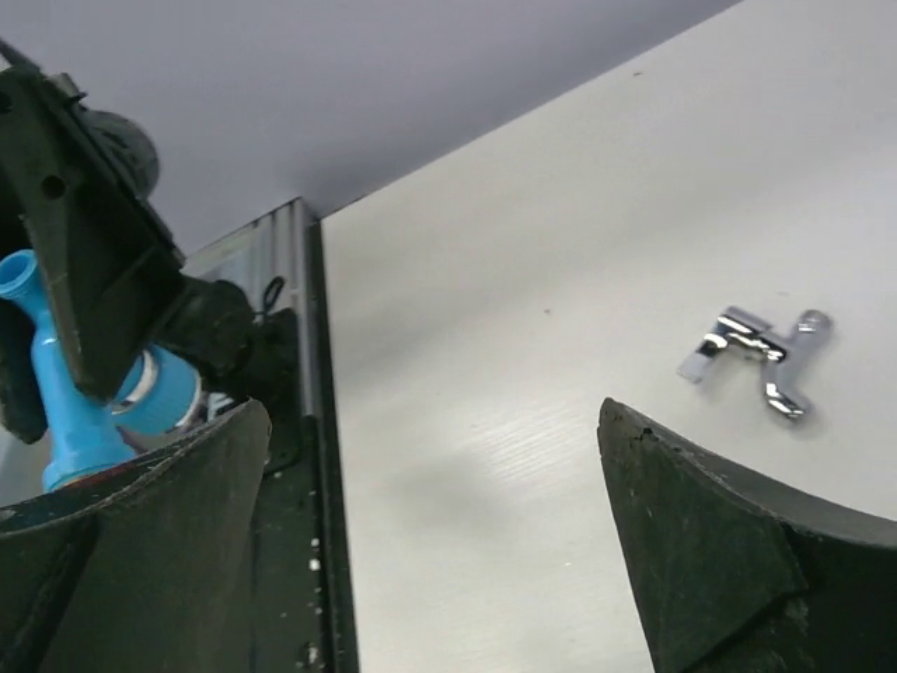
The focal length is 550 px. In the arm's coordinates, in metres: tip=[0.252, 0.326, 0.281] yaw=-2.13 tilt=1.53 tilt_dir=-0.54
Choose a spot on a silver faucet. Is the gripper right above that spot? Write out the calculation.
Silver faucet: pixel (779, 356)
Spot straight below the gripper: (595, 608)
Offset right in the picture: about 0.150 m
Offset up in the picture: about 0.137 m
Picture right, in the arm's axes = (cos(yaw), sin(yaw)) = (cos(-2.13), sin(-2.13)) = (-0.531, -0.848)
Picture up, in the arm's axes = (-sin(yaw), cos(yaw)) = (0.848, -0.531)
Move = offset right * picture right + offset up * picture up = 0.150 * (-0.531, -0.848) + 0.137 * (0.848, -0.531) = (0.037, -0.200) m
Goal = tip + move = (0.252, 0.326) + (0.037, -0.200) = (0.289, 0.126) m
Length of the move = sqrt(0.037^2 + (-0.200)^2) = 0.203 m
Lined up (within 0.02 m)? 0.203 >= 0.02, so no
